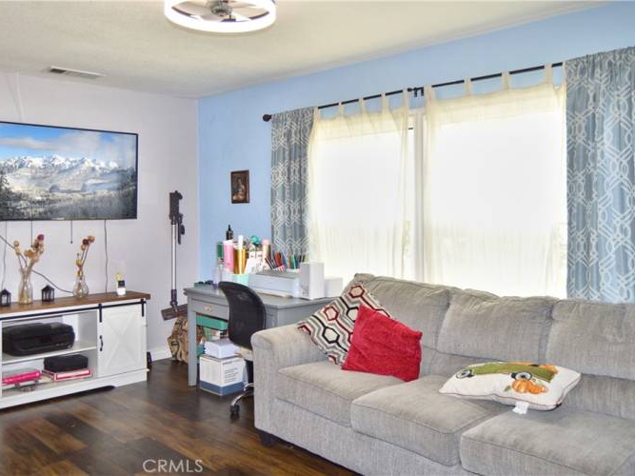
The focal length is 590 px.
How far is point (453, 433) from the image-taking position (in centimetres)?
243

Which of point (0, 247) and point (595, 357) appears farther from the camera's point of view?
point (0, 247)

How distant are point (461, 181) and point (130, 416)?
265 centimetres

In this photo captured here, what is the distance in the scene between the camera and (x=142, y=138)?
5.40 meters

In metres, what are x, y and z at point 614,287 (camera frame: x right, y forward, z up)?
(1.53, 3.02, -0.26)

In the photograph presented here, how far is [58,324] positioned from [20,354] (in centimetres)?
38

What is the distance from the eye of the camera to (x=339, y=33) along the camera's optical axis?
366 centimetres

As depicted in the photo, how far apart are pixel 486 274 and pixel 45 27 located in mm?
3019

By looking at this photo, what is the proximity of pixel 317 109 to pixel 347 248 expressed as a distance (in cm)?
110

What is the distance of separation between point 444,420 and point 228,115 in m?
3.78

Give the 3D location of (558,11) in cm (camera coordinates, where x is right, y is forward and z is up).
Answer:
(134, 326, 126)

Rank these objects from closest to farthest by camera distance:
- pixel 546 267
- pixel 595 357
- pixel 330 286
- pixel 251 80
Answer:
pixel 595 357 < pixel 546 267 < pixel 330 286 < pixel 251 80

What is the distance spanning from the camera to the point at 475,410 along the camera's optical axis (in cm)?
259

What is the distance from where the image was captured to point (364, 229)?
426 centimetres

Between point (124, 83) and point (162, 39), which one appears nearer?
point (162, 39)

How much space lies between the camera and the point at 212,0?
2.97m

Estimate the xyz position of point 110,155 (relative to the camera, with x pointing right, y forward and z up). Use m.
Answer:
(-1.79, 5.14, 0.71)

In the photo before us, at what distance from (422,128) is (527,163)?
2.64ft

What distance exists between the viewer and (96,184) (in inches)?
199

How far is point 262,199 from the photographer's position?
5.13 meters

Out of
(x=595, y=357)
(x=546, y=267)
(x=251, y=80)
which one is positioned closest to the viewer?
(x=595, y=357)

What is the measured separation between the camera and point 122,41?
12.4ft

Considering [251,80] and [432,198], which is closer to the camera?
[432,198]
